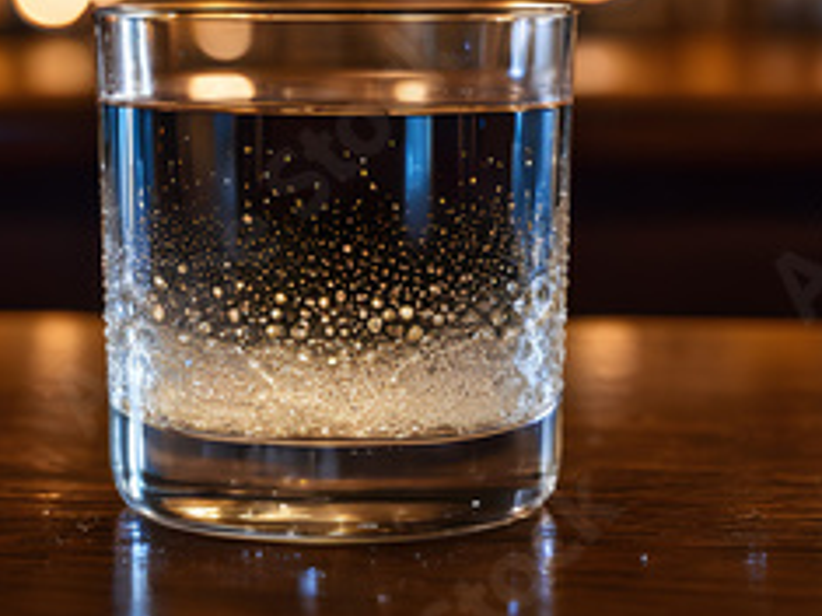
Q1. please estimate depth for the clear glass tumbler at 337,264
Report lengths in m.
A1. The clear glass tumbler at 337,264 sits about 0.514 m away.

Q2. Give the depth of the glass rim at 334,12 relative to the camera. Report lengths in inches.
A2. It's about 20.5 in away.

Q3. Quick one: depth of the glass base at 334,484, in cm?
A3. Estimated at 51.1 cm.

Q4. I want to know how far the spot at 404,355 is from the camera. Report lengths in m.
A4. I'd say 0.514 m.

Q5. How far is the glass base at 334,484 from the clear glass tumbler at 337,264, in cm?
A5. I get 3.8 cm.

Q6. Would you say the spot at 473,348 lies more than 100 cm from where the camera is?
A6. no

